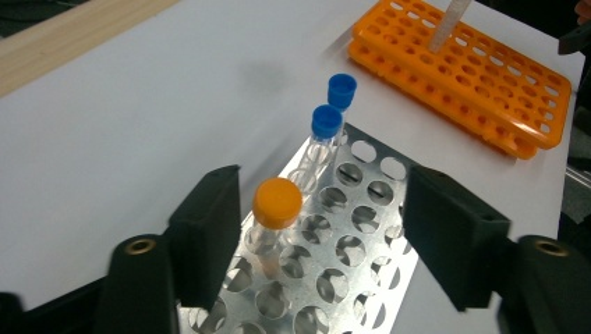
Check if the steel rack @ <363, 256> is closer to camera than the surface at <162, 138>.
Yes.
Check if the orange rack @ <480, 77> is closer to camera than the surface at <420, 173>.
No.
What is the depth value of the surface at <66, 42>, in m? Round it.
0.35 m from the camera.
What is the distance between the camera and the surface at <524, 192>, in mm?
I'd estimate 320 mm.
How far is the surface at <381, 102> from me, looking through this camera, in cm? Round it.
Close to 35 cm.
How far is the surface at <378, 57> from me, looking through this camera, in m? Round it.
Its depth is about 0.35 m.
